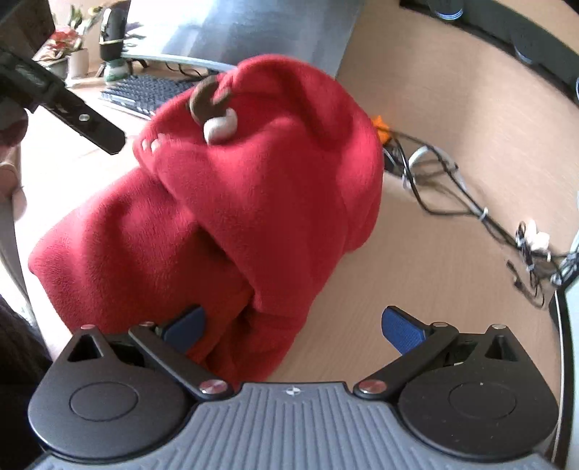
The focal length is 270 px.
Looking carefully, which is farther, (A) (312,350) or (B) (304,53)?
(B) (304,53)

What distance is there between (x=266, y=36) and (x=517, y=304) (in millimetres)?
558

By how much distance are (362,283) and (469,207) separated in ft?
0.887

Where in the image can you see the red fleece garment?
(231, 202)

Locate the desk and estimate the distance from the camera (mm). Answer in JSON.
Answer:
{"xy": [415, 253], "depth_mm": 287}

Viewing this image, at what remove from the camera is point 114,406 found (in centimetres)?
4.3

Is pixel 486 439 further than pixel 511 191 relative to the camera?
No

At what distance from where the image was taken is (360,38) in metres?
0.360

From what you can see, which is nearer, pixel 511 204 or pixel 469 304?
pixel 469 304

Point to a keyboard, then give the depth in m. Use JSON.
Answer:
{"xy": [144, 92], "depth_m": 0.468}

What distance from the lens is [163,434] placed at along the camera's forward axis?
40 millimetres

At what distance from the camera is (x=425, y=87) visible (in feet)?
1.180

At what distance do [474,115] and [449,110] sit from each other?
0.149ft

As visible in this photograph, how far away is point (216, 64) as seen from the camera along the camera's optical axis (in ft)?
1.423

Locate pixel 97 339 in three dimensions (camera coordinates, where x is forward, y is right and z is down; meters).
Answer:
(0.067, -0.066, 0.029)

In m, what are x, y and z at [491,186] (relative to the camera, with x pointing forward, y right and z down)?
(0.372, 0.341, -0.113)

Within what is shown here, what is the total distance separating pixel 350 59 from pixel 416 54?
126 mm

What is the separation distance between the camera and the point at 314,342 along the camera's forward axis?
197 mm

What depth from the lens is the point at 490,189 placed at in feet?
1.229

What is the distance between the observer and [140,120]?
1.429 feet
